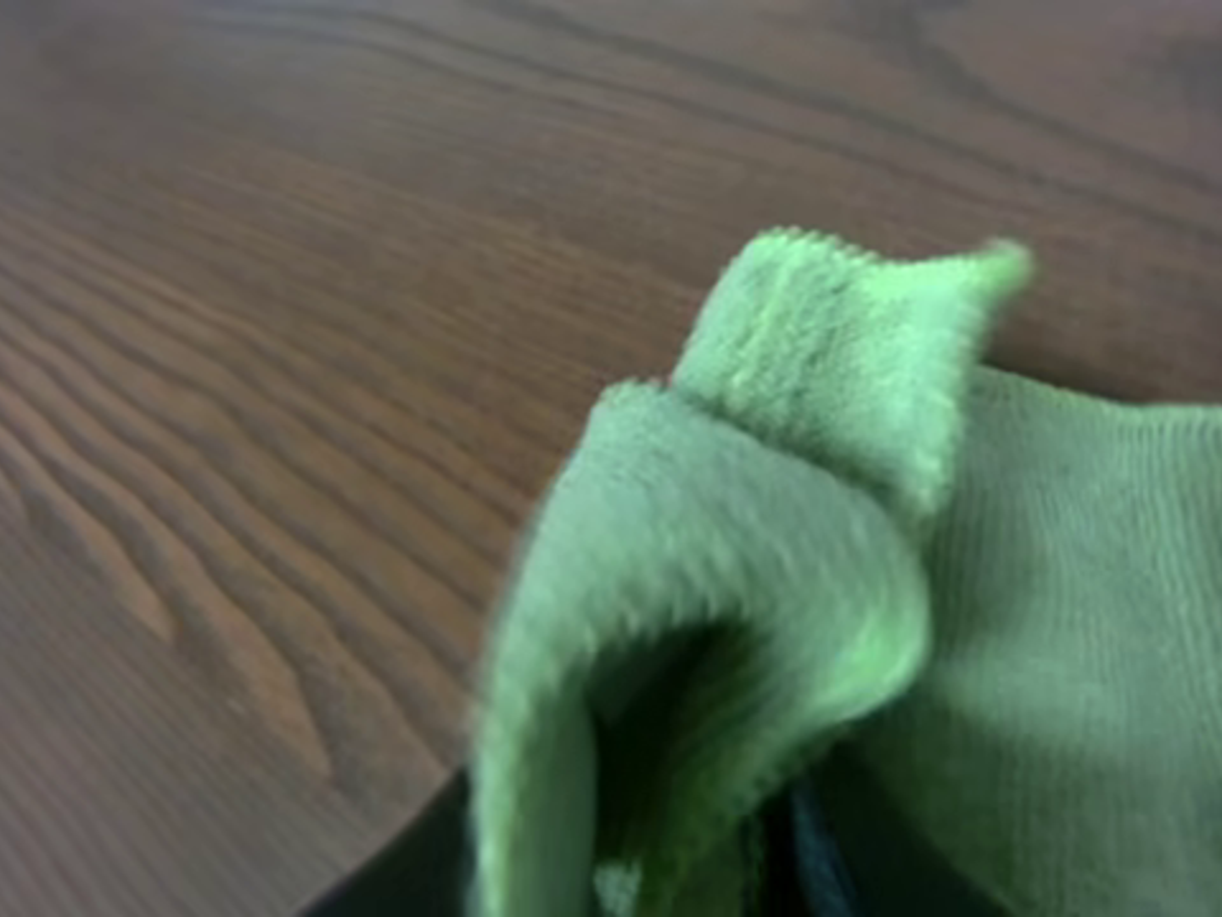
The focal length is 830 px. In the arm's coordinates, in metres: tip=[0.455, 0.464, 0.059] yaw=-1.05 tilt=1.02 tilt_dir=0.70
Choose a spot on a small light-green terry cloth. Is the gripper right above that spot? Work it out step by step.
Small light-green terry cloth: at (996, 640)
Going straight down, the gripper lands at: (663, 757)
Error right in the picture ≈ 0.043 m
Error up in the picture ≈ 0.026 m
Picture right, in the arm's axes = (cos(yaw), sin(yaw)) = (cos(-1.05), sin(-1.05)) = (0.498, -0.867)
Picture up, in the arm's axes = (-sin(yaw), cos(yaw)) = (0.867, 0.498)
Move = error right × picture right + error up × picture up = 0.043 × (0.498, -0.867) + 0.026 × (0.867, 0.498) = (0.044, -0.024) m
New position = tip + move = (0.455, 0.464) + (0.044, -0.024) = (0.499, 0.440) m
Distance to move = √(0.044² + (-0.024)²) = 0.050 m
Lined up (within 0.02 m)? 0.050 ≥ 0.02, so no
